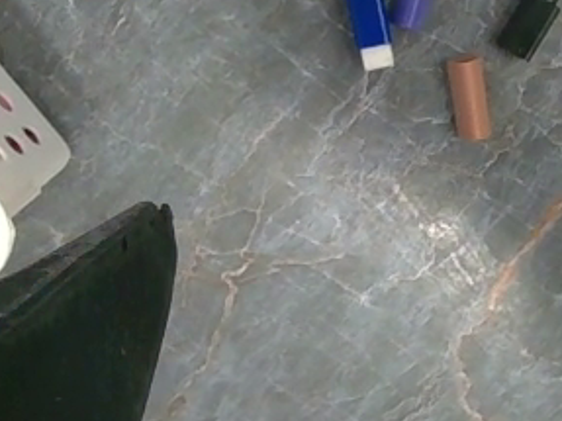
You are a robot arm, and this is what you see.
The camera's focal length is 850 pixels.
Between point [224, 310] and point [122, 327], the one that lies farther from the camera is point [224, 310].
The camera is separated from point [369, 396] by 352 mm.
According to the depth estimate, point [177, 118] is 327 mm from the camera.
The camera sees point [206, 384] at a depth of 358 mm.
